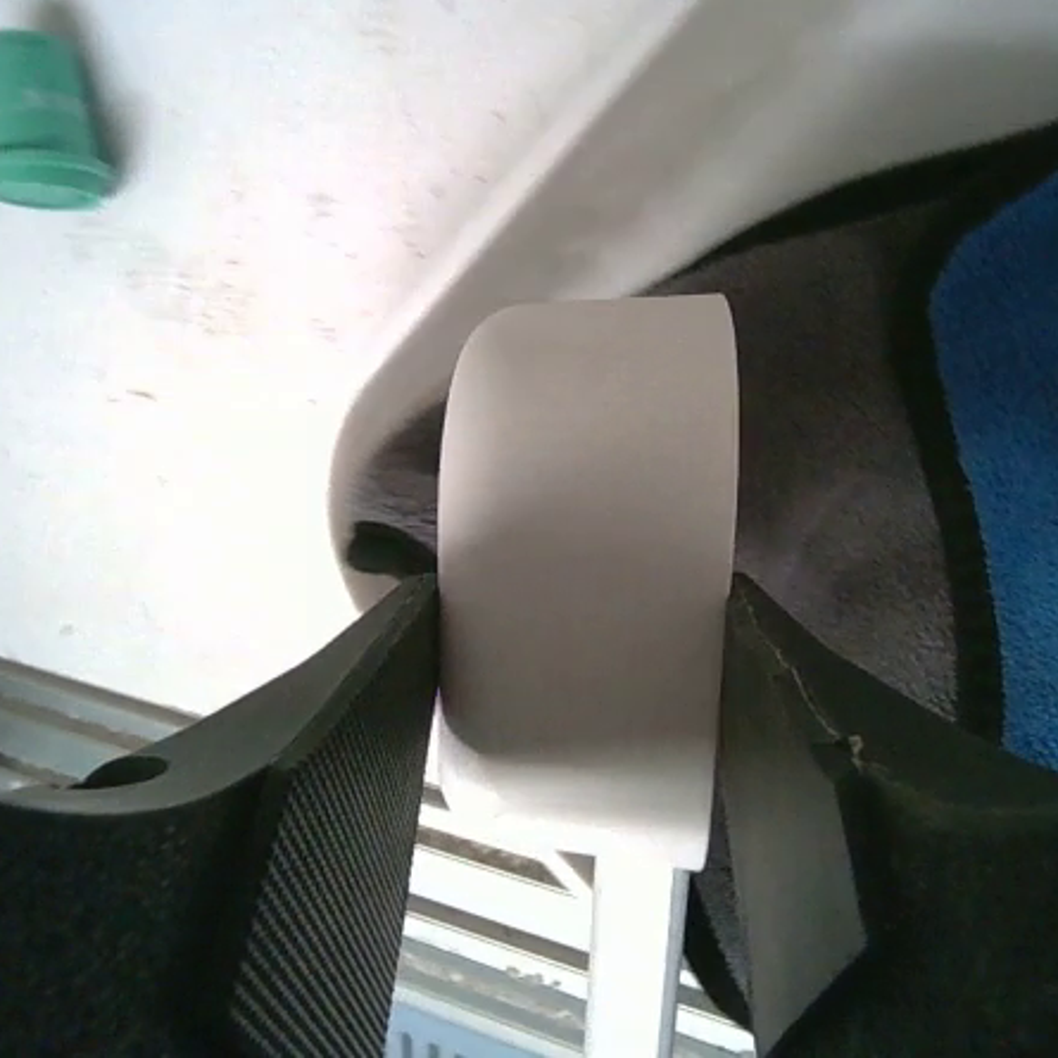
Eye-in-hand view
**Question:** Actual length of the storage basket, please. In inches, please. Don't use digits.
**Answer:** three inches

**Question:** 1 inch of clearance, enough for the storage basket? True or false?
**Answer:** false

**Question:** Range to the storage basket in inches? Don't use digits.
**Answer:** five inches

